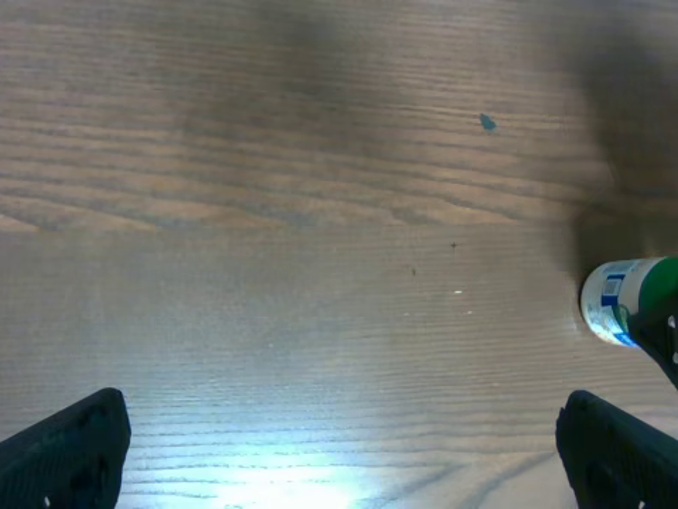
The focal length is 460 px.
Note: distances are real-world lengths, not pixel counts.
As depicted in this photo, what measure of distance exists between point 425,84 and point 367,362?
0.218 meters

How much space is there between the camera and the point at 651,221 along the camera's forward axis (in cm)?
38.8

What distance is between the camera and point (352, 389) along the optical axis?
0.327 m

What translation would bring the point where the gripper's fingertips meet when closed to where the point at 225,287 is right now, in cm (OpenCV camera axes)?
(-7.7, -1.1, 22.0)

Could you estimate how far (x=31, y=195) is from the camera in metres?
0.297

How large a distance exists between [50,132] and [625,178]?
444 mm

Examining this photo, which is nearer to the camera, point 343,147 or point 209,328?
point 209,328

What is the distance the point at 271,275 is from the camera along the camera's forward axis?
322 mm

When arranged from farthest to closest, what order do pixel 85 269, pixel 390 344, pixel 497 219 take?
pixel 497 219, pixel 390 344, pixel 85 269

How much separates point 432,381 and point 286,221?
0.522 feet

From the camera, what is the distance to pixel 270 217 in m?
0.326

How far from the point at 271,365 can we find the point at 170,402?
70mm

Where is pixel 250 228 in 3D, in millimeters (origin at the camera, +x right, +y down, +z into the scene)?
(-62, -18, 322)

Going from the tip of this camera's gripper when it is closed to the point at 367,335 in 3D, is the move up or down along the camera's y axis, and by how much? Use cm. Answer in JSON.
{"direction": "down", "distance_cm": 2.5}

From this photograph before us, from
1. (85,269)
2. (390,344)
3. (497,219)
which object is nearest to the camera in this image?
(85,269)

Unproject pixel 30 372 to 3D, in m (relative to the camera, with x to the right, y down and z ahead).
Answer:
(-0.195, 0.075, 0.288)

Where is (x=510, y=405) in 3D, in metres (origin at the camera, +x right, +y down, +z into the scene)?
(0.131, 0.115, 0.349)

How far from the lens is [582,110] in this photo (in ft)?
1.261

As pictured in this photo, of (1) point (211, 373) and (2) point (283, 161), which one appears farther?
(2) point (283, 161)

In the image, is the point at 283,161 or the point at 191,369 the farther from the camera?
the point at 283,161

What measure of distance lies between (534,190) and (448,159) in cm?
7.7

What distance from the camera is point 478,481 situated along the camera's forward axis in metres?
0.339

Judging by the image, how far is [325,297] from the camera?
328mm

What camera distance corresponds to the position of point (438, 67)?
1.188 feet

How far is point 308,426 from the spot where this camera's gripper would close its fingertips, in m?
0.240

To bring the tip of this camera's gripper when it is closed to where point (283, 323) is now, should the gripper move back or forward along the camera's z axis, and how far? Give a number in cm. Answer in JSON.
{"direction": "forward", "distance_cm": 22.6}

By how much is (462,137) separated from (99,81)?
0.266 metres
